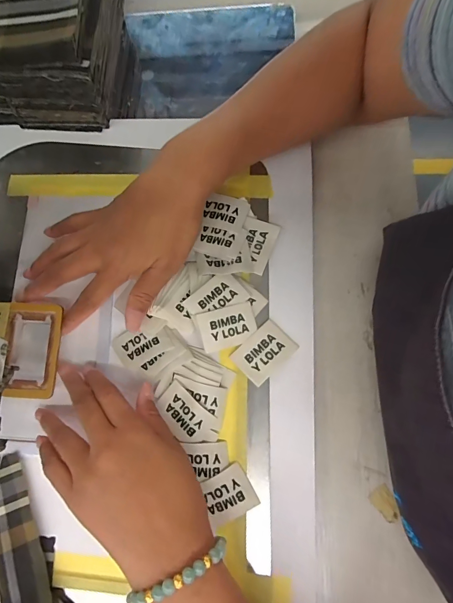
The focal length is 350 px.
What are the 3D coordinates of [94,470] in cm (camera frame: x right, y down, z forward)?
(-8.8, 11.1, 21.3)

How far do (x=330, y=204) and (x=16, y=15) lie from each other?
328mm

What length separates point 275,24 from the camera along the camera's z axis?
39.4 centimetres

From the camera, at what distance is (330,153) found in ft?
1.222

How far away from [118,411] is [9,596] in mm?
165

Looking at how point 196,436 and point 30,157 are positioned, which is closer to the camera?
point 196,436

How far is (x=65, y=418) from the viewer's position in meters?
0.261

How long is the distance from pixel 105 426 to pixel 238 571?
0.147m

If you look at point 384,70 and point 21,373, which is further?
point 384,70

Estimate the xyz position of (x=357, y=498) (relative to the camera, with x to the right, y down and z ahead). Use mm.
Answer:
(103, 162, 302)

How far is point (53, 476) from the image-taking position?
0.227 meters

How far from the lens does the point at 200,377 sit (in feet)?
0.934

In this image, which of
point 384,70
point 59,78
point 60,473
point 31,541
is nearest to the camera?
point 60,473

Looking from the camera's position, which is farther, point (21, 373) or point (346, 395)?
point (346, 395)

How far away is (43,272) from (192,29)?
1.022ft

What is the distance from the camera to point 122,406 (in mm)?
244

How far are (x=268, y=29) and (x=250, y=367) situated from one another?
0.366m

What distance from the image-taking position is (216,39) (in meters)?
0.374

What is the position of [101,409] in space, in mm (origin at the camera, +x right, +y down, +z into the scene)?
(-94, 80, 242)

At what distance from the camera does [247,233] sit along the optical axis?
1.039 feet

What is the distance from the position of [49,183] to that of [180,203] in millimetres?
168

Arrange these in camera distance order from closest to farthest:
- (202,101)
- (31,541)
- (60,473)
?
(60,473) < (31,541) < (202,101)

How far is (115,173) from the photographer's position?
338mm
